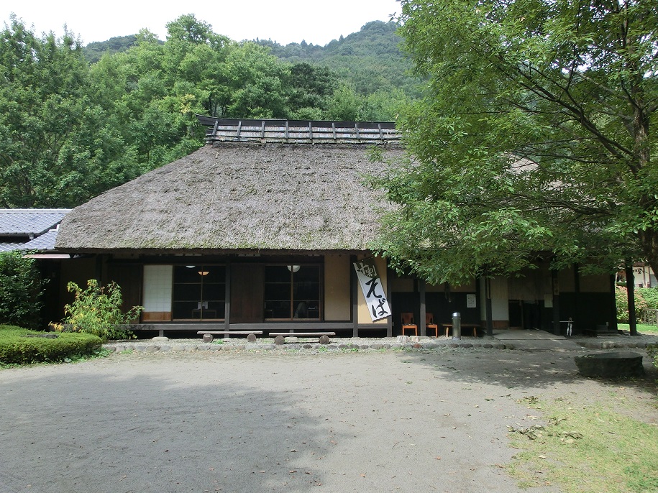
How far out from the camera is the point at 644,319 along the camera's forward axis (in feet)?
62.1

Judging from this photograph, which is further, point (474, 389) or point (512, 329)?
point (512, 329)

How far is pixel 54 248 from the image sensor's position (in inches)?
448

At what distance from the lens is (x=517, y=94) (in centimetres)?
685

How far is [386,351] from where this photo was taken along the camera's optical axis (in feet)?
36.0

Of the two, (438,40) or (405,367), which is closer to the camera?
(438,40)

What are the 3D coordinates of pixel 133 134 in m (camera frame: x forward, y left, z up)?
(24.35, 10.23, 5.85)

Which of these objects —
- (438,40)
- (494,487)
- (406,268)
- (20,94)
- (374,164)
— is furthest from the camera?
(20,94)

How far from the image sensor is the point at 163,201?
12.7m

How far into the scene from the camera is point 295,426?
18.0ft

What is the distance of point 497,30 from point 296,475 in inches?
222

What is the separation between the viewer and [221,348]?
1117 centimetres

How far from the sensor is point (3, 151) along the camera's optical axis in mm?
19367

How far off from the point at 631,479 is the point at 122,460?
15.0 feet

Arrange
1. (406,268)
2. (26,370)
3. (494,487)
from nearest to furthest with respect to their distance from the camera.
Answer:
(494,487)
(26,370)
(406,268)

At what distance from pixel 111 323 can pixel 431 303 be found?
27.9 feet

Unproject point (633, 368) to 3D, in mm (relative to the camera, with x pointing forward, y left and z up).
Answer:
(7765, -5056, -2020)

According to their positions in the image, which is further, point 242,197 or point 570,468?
point 242,197

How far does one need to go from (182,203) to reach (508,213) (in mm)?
9171

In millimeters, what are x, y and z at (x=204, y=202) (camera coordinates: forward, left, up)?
(12714, 3390, 1207)

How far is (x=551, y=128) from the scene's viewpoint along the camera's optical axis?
6.53 metres

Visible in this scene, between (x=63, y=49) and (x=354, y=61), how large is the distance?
37447 millimetres

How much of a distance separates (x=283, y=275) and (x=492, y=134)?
774 cm
